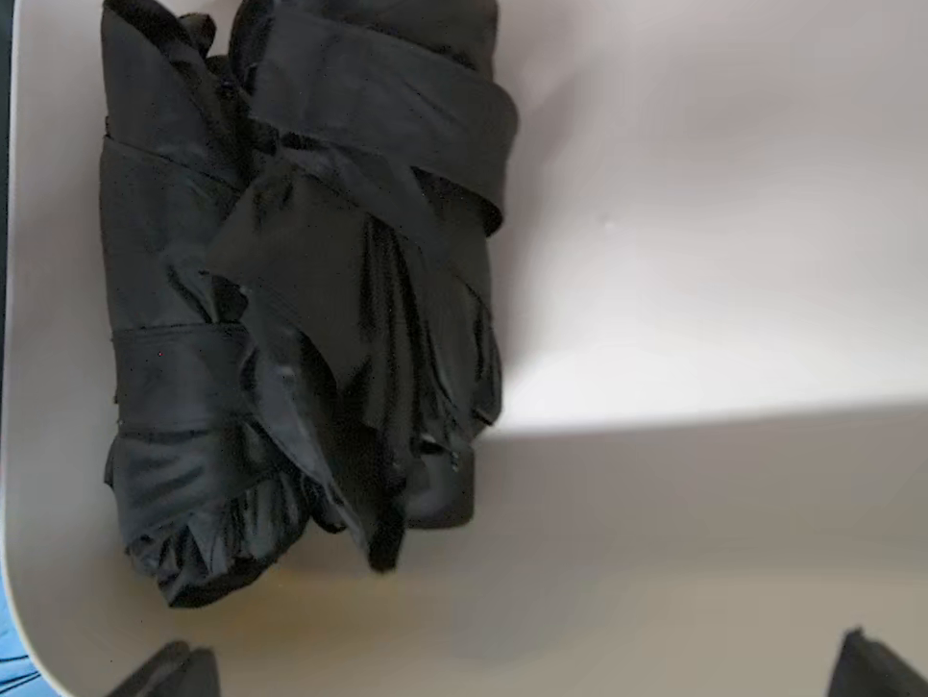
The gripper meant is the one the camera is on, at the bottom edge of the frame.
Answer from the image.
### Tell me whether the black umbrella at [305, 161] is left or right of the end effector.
left

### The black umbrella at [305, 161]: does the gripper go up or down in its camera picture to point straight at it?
up

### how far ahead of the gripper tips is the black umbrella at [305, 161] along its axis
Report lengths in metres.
approx. 0.117 meters

